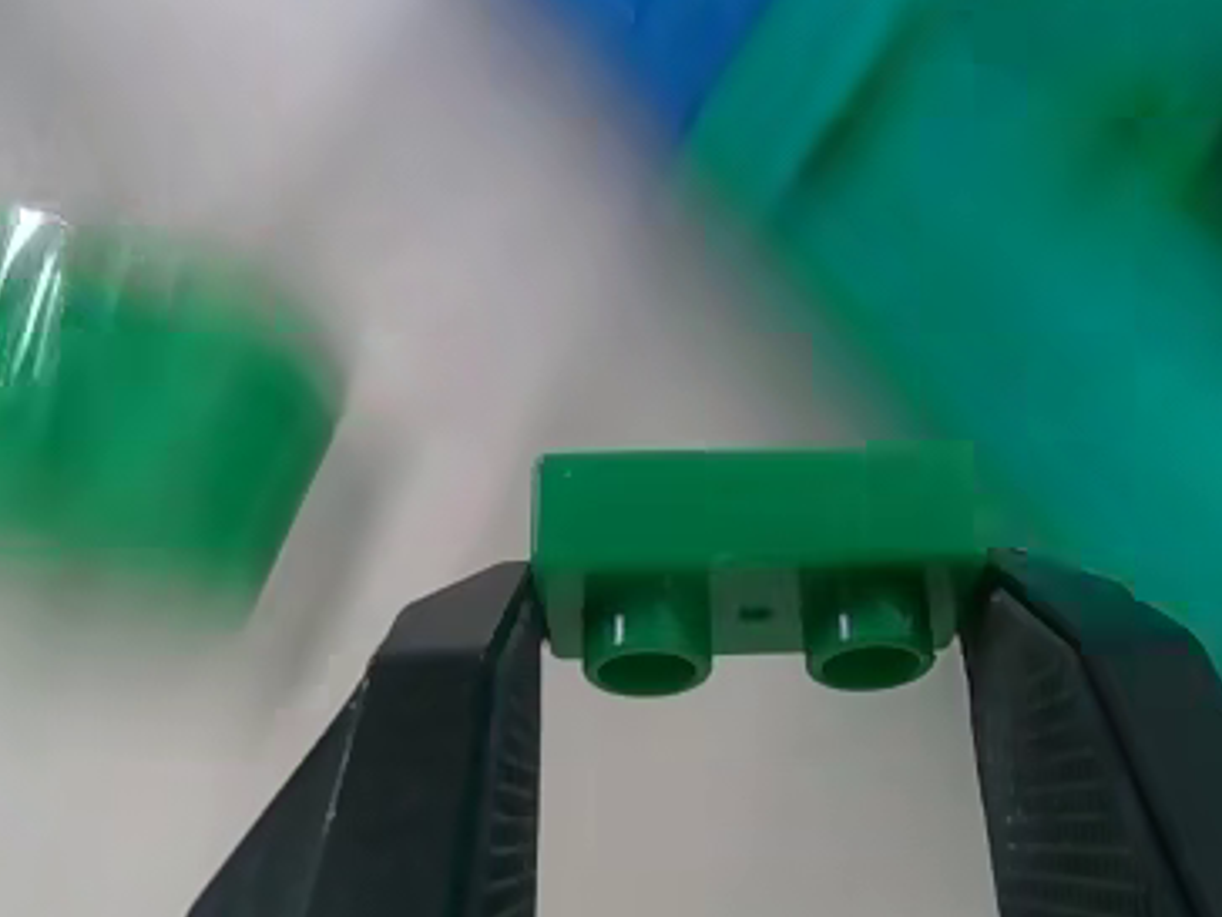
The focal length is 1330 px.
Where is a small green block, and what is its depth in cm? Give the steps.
Pixel: (679, 559)
Edges: (535, 577), (985, 564)
Size in pixels = sqrt((985 - 535)**2 + (577 - 564)**2) = 450 px
Real size ~ 3.2 cm
Depth = focal length * real size / size in pixels = 1330 * 3.2 / 450 = 9.5 cm
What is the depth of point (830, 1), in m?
0.135
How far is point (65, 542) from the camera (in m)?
0.145
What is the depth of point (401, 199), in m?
0.209
